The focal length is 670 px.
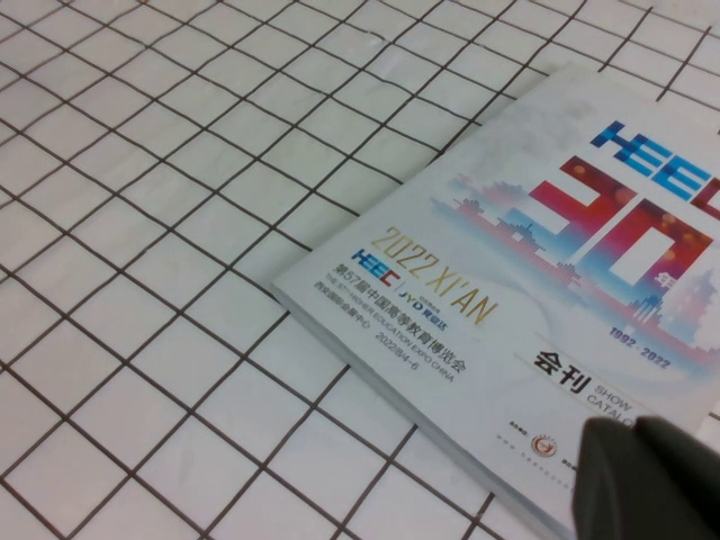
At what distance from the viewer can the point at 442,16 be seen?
55.3cm

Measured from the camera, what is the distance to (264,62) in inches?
20.28

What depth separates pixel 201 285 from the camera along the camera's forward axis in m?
0.392

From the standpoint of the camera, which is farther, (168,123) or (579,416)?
(168,123)

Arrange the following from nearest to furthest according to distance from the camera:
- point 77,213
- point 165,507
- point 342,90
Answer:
point 165,507 → point 77,213 → point 342,90

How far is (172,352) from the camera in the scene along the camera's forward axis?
366 millimetres

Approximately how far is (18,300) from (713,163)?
0.435 meters

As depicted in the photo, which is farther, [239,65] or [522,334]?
[239,65]

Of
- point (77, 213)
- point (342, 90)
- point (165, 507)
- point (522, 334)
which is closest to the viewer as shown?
point (165, 507)

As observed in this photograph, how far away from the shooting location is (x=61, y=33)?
533 mm

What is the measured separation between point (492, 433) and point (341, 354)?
88 millimetres

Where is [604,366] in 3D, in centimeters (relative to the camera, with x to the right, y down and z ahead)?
(12.9, 4.0, 35.1)

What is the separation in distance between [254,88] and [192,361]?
23.1cm

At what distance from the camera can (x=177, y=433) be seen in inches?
13.30

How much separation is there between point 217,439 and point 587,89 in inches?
13.76

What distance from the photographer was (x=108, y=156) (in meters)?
0.453

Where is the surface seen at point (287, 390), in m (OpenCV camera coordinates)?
(-0.035, 0.054, 0.352)

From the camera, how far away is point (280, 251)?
408 mm

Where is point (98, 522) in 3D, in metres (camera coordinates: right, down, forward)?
(-0.117, 0.107, 0.312)

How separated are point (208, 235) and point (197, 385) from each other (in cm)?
10.3

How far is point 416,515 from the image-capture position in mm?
315

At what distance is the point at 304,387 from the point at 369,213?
118mm

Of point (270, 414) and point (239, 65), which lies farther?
point (239, 65)
